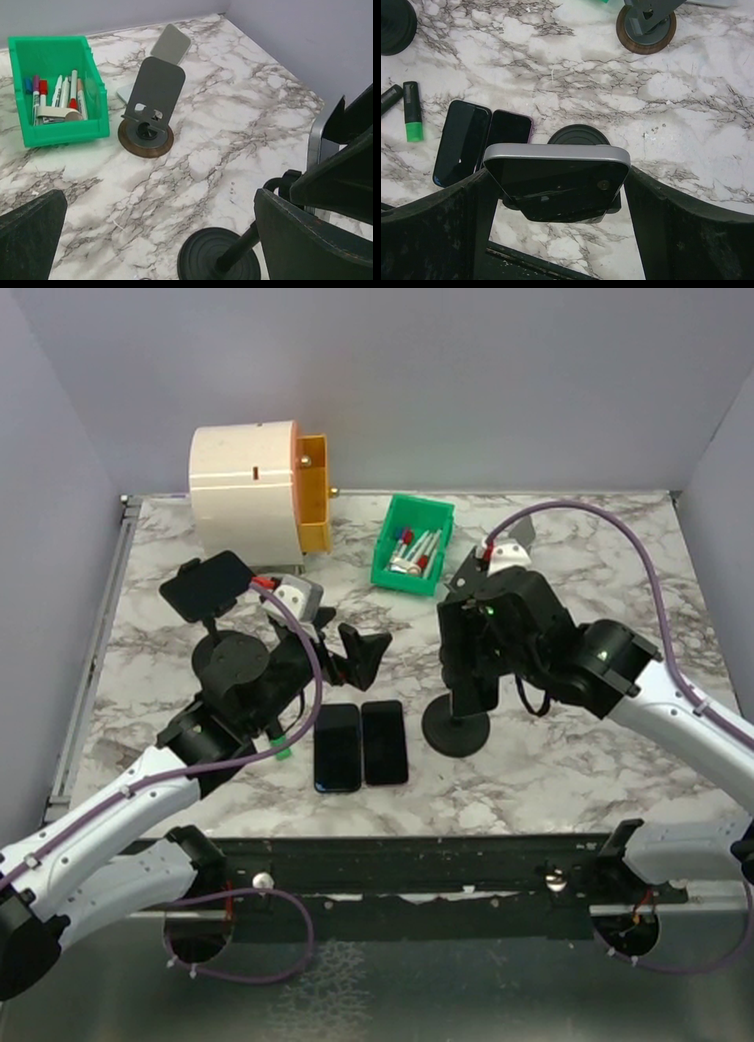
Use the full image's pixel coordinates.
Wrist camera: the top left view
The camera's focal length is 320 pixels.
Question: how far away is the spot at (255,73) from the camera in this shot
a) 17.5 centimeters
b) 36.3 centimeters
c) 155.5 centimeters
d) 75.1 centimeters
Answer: d

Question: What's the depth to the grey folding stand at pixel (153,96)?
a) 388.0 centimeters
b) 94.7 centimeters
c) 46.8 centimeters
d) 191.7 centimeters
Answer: c

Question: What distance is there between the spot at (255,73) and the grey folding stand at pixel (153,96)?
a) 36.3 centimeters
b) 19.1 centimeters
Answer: a

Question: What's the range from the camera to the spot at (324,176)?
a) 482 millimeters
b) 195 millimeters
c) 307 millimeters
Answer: b

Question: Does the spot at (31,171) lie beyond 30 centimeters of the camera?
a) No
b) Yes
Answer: b

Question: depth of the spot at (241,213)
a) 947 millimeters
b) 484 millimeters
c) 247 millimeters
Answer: b

